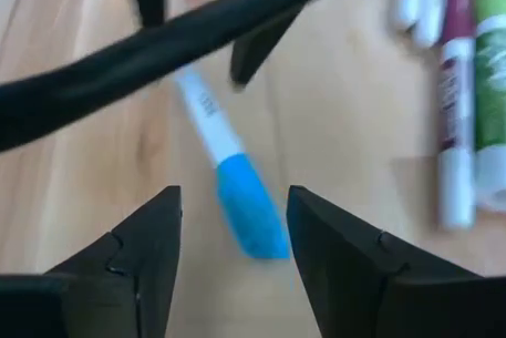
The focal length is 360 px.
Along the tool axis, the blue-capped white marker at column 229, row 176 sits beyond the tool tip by 17mm.
